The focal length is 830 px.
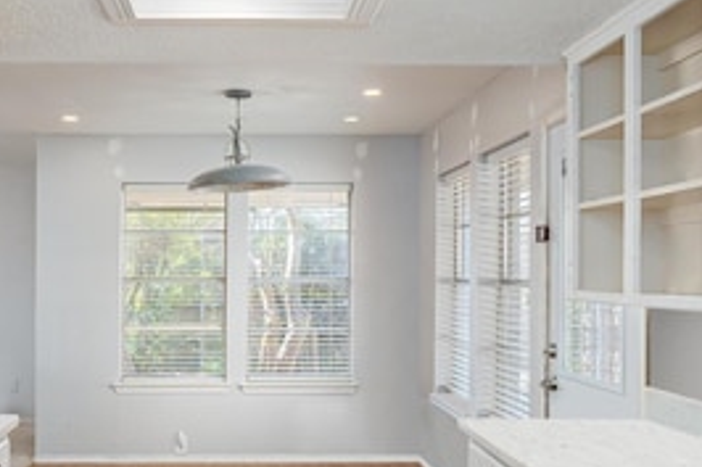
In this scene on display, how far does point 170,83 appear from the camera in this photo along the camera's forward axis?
15.1 feet

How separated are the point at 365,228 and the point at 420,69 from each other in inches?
86.8

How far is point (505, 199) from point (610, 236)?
1738mm

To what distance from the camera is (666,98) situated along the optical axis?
254 cm

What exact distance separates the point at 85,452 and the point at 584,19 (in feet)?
15.6

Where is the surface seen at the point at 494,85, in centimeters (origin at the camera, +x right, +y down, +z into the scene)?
(76, -79, 482)

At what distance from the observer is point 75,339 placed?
20.0 ft

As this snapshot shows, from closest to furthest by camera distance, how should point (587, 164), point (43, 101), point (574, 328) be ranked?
point (587, 164) < point (574, 328) < point (43, 101)

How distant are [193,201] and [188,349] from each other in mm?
1134

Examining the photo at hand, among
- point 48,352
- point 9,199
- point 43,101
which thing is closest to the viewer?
point 43,101

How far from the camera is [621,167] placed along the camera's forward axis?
3.08 metres

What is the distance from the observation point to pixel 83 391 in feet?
19.9

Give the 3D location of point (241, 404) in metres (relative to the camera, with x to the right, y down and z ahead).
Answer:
(-0.85, 1.32, 6.24)

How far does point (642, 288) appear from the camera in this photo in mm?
2690

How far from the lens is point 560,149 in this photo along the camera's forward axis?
3953mm

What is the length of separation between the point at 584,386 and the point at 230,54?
2.00m

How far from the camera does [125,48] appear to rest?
3200mm

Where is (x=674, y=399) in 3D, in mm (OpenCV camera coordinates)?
(1065, 569, 2906)

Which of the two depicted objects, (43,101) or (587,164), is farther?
(43,101)

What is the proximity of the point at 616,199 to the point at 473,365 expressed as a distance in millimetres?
2420

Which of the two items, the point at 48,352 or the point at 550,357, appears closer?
the point at 550,357

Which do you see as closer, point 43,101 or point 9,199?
point 43,101

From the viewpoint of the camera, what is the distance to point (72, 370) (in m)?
6.08
